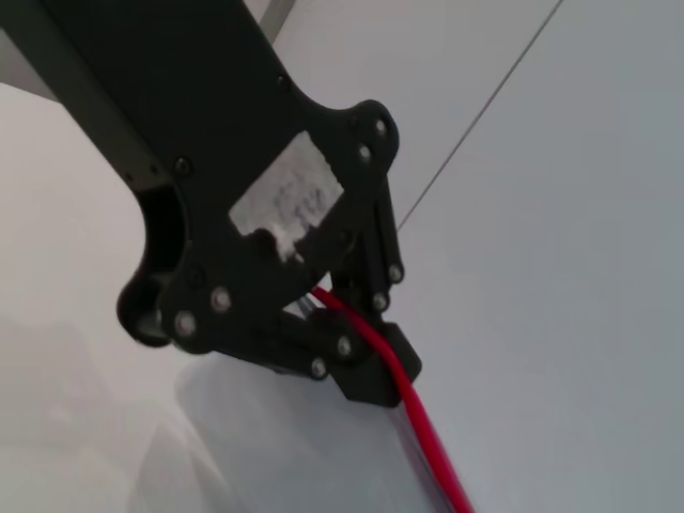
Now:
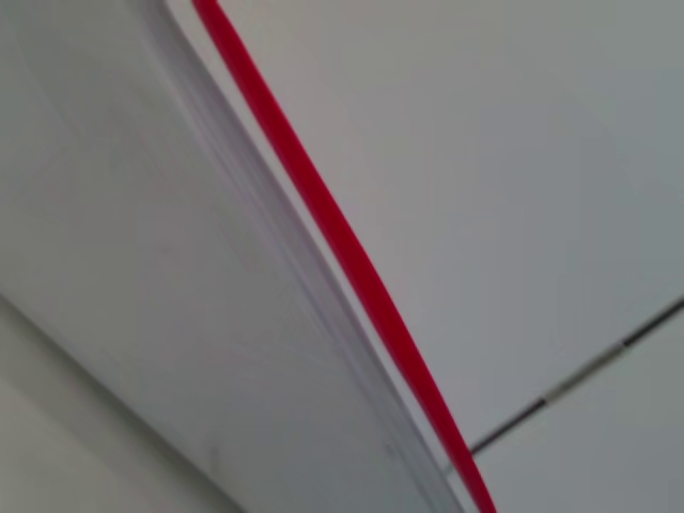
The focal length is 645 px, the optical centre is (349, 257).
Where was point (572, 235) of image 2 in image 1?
out of view
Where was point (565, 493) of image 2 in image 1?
out of view
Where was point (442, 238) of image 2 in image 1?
out of view
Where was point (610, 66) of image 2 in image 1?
out of view
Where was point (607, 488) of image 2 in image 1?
out of view
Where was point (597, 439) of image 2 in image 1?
out of view
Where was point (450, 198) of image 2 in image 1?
[661, 485]
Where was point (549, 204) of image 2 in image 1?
out of view
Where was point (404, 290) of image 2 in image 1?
out of view
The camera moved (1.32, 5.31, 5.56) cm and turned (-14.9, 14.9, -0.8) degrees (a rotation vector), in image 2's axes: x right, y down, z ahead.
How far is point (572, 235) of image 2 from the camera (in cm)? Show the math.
Match in image 1: out of view, so can't triangulate
Depth by eye ≈ 28.9 cm
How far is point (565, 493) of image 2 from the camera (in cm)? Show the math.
Match in image 1: out of view, so can't triangulate
Depth by eye ≈ 29.4 cm
